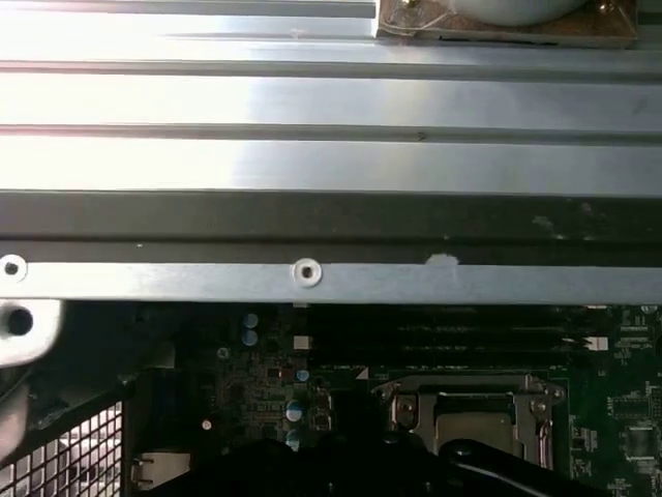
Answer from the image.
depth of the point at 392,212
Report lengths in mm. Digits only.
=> 70
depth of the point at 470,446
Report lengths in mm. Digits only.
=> 108
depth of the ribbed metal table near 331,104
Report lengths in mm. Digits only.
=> 250
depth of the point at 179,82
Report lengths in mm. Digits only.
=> 249
